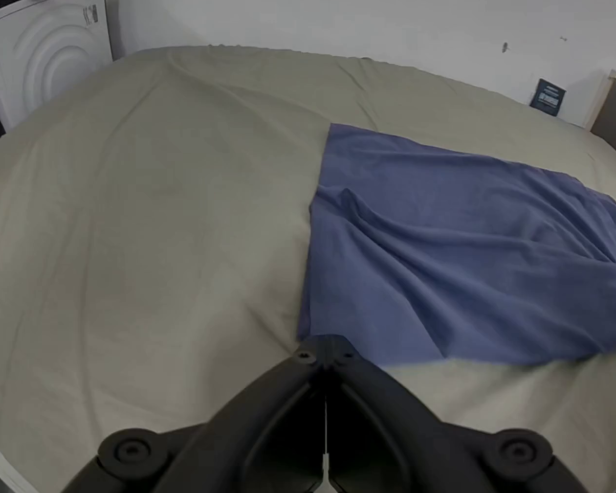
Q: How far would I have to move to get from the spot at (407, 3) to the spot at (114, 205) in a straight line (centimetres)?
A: 103.1 cm
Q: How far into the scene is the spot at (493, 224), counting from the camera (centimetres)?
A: 28.3 cm
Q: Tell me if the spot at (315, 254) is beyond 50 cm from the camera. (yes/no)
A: no
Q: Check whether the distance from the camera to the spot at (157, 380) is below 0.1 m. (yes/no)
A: no
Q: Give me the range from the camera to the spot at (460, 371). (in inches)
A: 7.2 in
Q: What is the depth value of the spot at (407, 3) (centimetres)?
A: 65.3 cm
